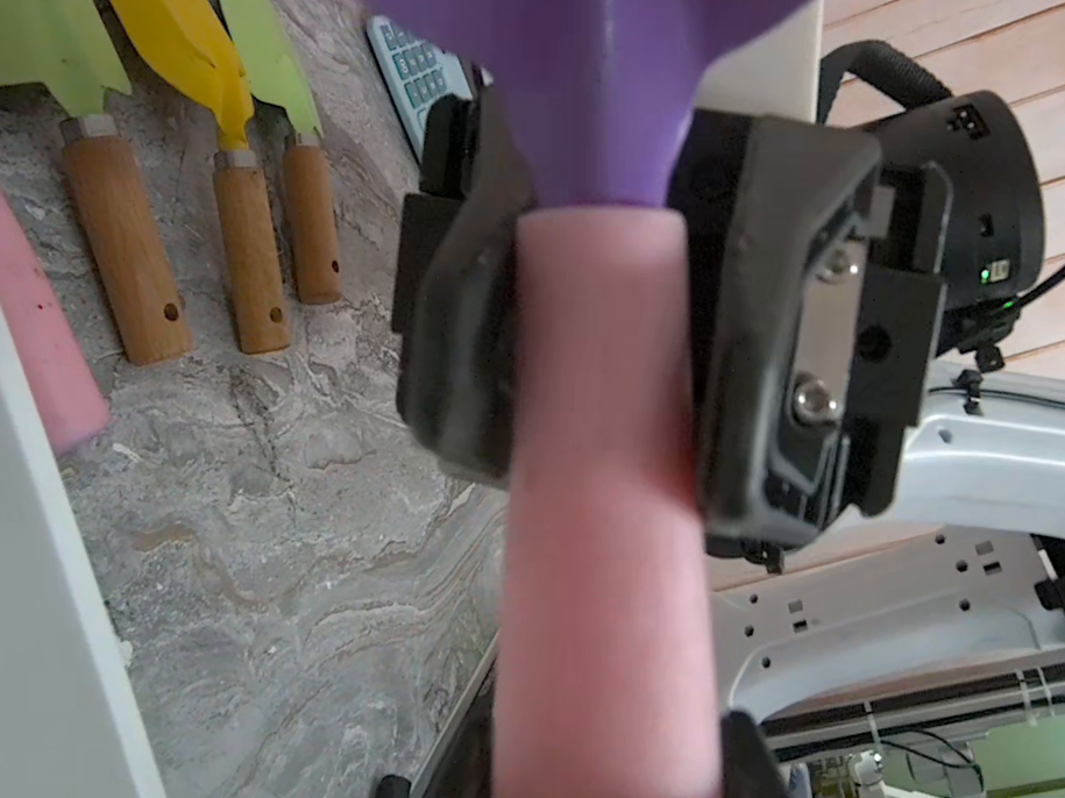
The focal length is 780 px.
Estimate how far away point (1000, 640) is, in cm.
39.4
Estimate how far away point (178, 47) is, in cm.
33.5
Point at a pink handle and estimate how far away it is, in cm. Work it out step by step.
Position in the image: (603, 743)
Edges: (503, 598), (708, 598)
Size in the image = 708 − 503 = 205 px
Physical size ≈ 2.0 cm
Distance from the camera = focal length × physical size / size in the image = 780 × 2.0 / 205 = 7.6 cm
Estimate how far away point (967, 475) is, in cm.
29.9
